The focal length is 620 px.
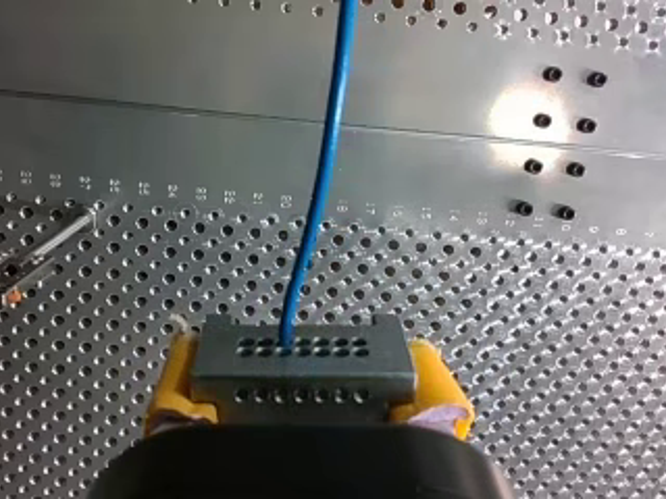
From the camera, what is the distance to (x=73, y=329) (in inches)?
17.94

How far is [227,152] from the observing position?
42.8 centimetres

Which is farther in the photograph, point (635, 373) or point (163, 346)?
point (635, 373)

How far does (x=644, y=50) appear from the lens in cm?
42.9

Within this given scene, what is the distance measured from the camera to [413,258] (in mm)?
459

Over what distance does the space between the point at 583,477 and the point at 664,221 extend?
217 millimetres

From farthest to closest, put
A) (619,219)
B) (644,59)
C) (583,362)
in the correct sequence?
(583,362), (619,219), (644,59)

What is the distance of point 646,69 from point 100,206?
380 mm

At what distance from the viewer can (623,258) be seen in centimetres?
47.0

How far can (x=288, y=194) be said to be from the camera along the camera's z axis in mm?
439

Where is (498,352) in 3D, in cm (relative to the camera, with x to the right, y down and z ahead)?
(12.5, 7.9, 48.4)

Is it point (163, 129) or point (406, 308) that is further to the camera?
point (406, 308)

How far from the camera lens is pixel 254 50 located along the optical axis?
16.20 inches

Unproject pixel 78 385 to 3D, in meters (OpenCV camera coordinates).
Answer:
(-0.195, 0.104, 0.468)

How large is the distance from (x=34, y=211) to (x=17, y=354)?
0.375 ft

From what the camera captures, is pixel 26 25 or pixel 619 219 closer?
pixel 26 25

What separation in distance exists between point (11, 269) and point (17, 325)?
15.5 cm

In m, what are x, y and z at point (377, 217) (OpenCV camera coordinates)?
(0.032, -0.023, 0.448)

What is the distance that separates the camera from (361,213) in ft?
1.465

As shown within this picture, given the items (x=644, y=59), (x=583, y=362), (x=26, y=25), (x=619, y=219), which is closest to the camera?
(x=26, y=25)

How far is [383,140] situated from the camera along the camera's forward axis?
433 millimetres

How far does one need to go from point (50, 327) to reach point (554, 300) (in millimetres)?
374

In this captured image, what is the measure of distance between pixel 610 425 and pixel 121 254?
0.401 meters
